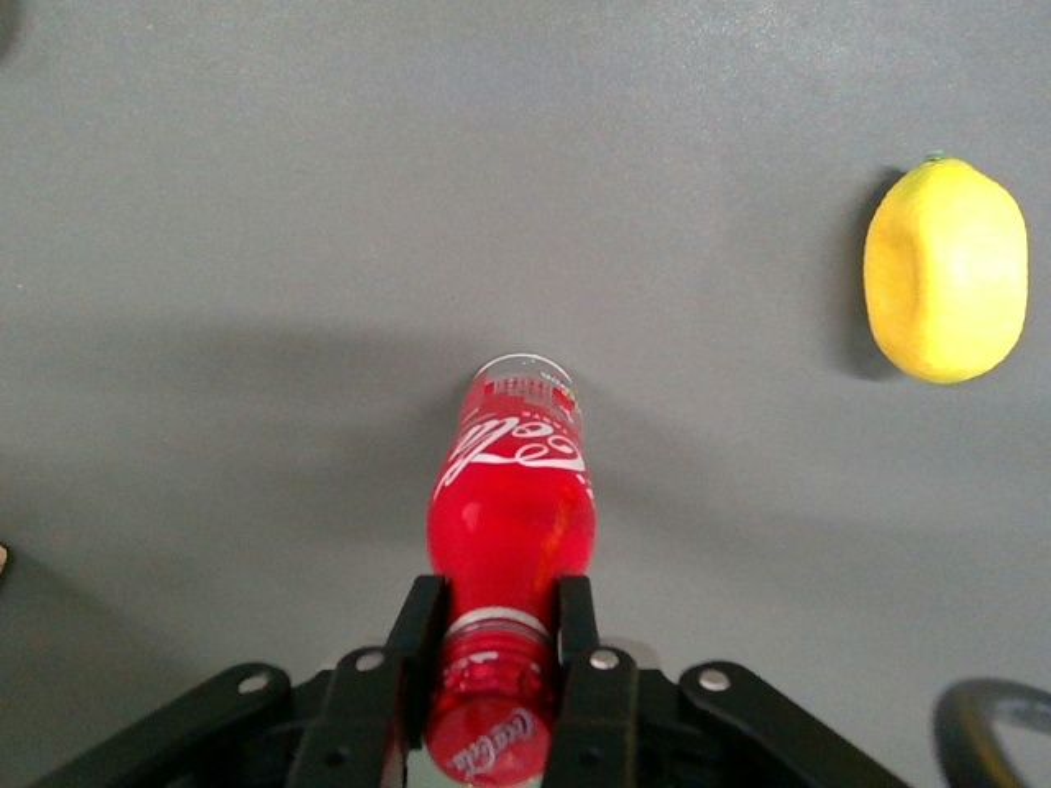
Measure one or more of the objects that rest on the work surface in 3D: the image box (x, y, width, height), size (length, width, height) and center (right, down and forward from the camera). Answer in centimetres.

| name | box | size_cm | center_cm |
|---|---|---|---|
| yellow lemon | [864, 154, 164, 230] | [8.1, 4.0, 4.9] | [15.9, -4.9, 24.4] |

